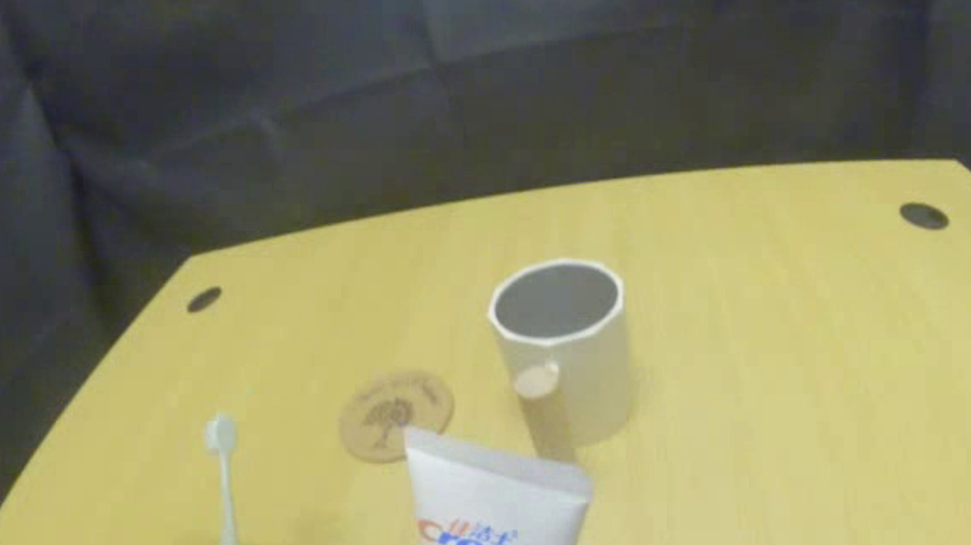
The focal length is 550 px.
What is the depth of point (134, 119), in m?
0.768
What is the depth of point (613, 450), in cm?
31.6
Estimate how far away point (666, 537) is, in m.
0.260
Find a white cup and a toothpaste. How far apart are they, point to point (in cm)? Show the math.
White cup: at (562, 297), depth ~ 33.3 cm
Toothpaste: at (501, 501), depth ~ 10.0 cm
Gap in the image plane ~ 7.6 cm
Depth gap = 33.3 - 10.0 = 23.3 cm
Distance = sqrt(gap in the image plane**2 + depth gap**2) = sqrt(7.6**2 + 23.3**2) = 24.5 cm
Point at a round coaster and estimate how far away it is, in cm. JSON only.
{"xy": [403, 399], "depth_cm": 40.8}
